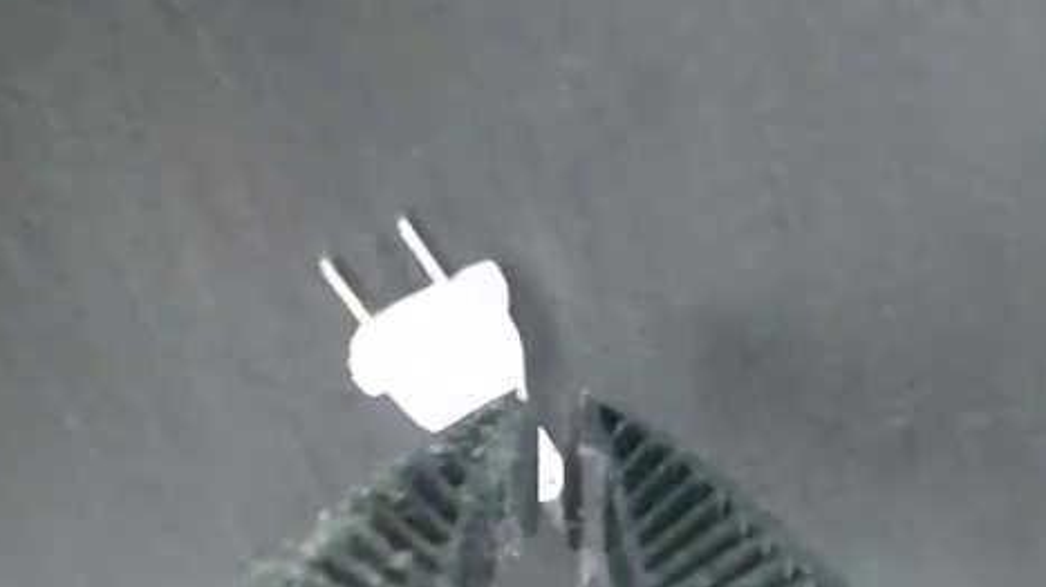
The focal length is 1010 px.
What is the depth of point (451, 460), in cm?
11.2
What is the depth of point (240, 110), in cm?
14.1
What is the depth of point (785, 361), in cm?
15.6
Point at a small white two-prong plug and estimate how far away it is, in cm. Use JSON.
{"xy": [431, 348], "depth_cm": 15.6}
